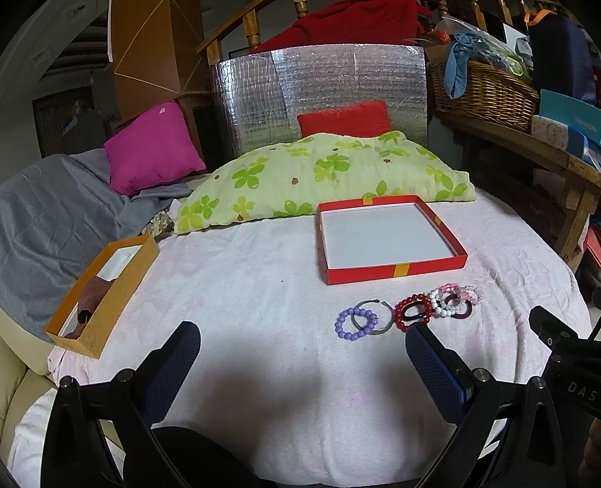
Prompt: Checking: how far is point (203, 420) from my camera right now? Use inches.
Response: It's 8.9 inches away.

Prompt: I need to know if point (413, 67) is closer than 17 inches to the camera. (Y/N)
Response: N.

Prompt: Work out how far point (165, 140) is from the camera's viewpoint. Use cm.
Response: Somewhere near 75.4 centimetres.

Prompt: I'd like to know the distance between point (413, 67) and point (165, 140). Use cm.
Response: Best guess: 110.7 centimetres.

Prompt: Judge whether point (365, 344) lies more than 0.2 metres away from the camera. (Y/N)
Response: Y.

